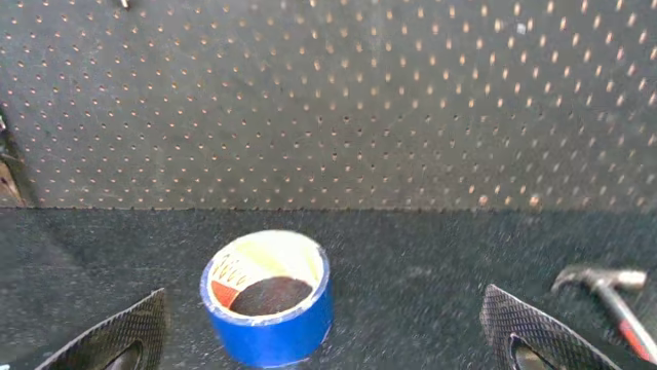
Looking at this photo, what's the depth of the blue tape roll seen at (268, 298)?
Options: 134.7 centimetres | 61.3 centimetres | 27.9 centimetres | 12.7 centimetres
27.9 centimetres

Looking at this photo, what's the depth of the surface at (437, 322)?
Options: 25.3 centimetres | 42.0 centimetres
25.3 centimetres

Looking at this photo, what's the depth of the surface at (77, 50)?
Options: 32.0 centimetres | 15.4 centimetres
32.0 centimetres

Looking at this photo, what's the depth of the surface at (577, 248)?
Options: 30.6 centimetres | 18.8 centimetres
30.6 centimetres

Looking at this photo, what's the depth of the surface at (494, 155)?
Options: 47.3 centimetres | 32.7 centimetres | 22.6 centimetres
32.7 centimetres

Looking at this photo, what's the depth of the surface at (440, 48)?
Options: 28.5 centimetres | 18.8 centimetres
28.5 centimetres

Along the camera's depth axis, how much farther is the surface at (533, 211) than the surface at (250, 267)?
Options: 26.1 centimetres | 50.8 centimetres | 13.4 centimetres | 6.9 centimetres
6.9 centimetres

